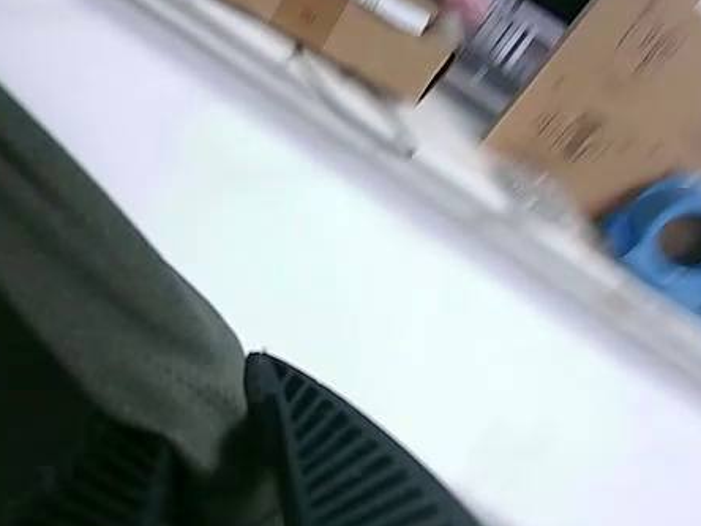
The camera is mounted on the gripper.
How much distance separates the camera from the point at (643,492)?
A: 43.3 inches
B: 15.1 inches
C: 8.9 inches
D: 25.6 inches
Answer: D
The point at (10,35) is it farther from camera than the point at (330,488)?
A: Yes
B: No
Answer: A
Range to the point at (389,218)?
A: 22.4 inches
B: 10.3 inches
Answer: A
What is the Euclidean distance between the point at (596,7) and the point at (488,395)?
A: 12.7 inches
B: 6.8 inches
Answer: A
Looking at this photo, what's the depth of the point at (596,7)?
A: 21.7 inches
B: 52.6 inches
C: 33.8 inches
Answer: A
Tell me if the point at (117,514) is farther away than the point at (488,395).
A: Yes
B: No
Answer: B
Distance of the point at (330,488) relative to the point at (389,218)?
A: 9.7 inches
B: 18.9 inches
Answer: B
